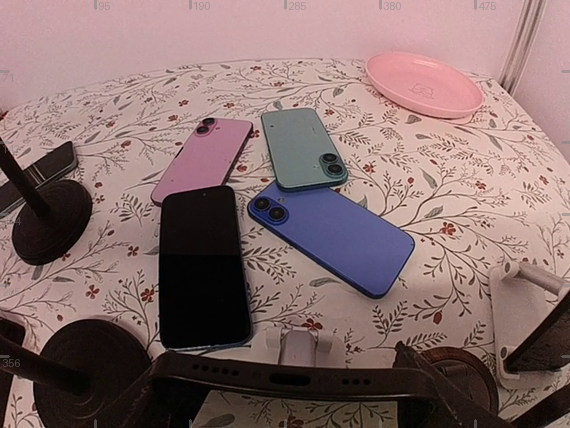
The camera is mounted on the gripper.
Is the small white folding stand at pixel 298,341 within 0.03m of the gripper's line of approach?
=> no
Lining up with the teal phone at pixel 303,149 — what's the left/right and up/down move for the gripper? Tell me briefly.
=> Translate 0.018m to the right and 0.013m up.
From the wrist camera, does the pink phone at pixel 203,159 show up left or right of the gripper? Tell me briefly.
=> Looks like left.
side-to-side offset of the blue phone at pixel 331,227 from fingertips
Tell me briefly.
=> It's 0.039m to the right.
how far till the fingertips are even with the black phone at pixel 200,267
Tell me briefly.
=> About 0.130m.
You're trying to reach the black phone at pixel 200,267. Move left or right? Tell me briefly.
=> Hmm, left.
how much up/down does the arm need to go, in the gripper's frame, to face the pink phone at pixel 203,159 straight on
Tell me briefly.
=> 0.004m up in the wrist view.
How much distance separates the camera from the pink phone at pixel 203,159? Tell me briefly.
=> 0.318m, roughly.
